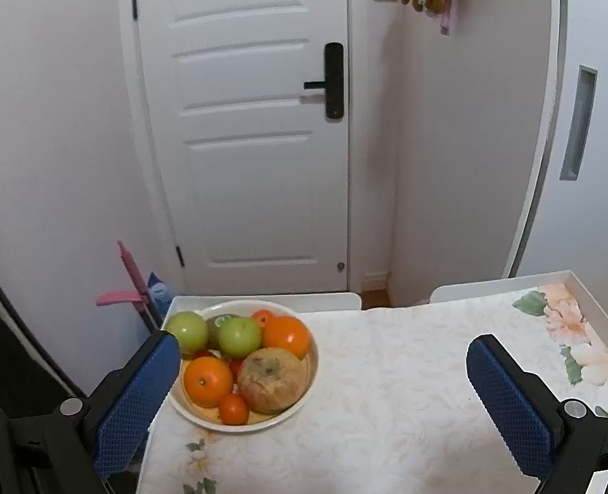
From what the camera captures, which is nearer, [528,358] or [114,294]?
[528,358]

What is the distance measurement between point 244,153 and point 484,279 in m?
0.925

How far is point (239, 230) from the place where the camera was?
1.397 meters

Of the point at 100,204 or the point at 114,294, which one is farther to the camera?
the point at 100,204

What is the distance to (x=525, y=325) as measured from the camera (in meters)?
0.417

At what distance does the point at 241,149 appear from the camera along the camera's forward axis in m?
1.199

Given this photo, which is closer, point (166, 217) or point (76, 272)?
point (76, 272)

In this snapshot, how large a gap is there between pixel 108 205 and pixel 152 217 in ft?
1.092

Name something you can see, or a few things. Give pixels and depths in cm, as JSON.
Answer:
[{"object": "white bowl", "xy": [247, 419], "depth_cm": 32.0}, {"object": "floral-clothed table", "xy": [383, 425], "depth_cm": 32.6}]

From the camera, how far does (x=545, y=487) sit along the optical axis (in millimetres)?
41

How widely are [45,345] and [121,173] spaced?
64.6 centimetres

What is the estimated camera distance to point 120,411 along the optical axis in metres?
0.071

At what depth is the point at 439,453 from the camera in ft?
0.942

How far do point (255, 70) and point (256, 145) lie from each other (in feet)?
0.908

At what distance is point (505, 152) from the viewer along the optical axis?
0.502 meters

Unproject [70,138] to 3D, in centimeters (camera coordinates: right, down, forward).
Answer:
(-64.9, -29.1, 74.6)

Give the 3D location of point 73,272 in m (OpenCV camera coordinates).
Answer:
(-0.632, 0.074, 0.778)

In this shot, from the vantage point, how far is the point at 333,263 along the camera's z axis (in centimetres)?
150.1
